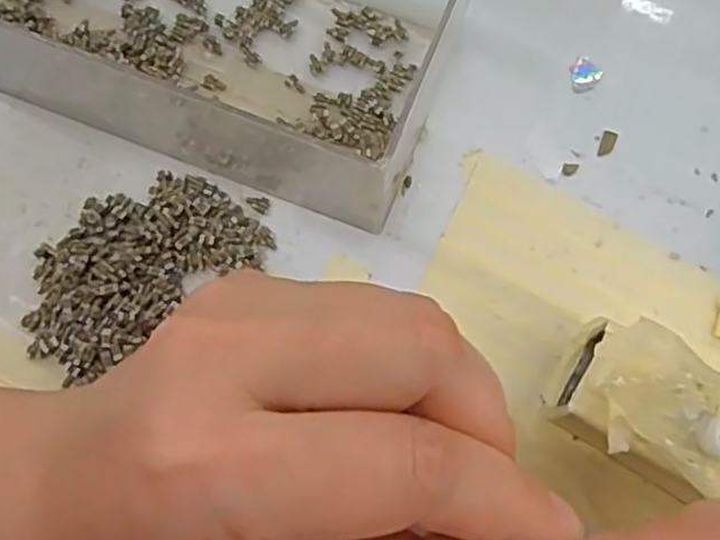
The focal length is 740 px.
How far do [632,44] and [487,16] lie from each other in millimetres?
57

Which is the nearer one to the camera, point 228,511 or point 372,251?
point 228,511

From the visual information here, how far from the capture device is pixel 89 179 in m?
0.27

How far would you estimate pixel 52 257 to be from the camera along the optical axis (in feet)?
0.84

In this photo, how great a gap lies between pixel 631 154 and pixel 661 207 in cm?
2.2

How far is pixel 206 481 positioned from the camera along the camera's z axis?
0.13m

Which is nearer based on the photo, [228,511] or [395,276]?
[228,511]

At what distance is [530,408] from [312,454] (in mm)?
130

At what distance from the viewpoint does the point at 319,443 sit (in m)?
0.13

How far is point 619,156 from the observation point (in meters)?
0.26

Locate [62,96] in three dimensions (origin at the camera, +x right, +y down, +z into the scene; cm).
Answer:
(-10.4, -6.1, 25.7)

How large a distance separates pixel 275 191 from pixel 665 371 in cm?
13.8

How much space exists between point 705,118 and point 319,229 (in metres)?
0.15

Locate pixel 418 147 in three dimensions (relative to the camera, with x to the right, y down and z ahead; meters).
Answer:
(0.021, -0.045, 0.263)

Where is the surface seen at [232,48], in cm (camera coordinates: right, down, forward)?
(-4.8, -8.4, 27.2)

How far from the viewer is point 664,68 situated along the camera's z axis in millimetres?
269

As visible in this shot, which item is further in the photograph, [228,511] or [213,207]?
[213,207]

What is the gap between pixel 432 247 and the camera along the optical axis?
0.26 meters

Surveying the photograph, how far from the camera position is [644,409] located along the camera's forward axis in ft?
0.69

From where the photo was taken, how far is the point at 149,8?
275 mm
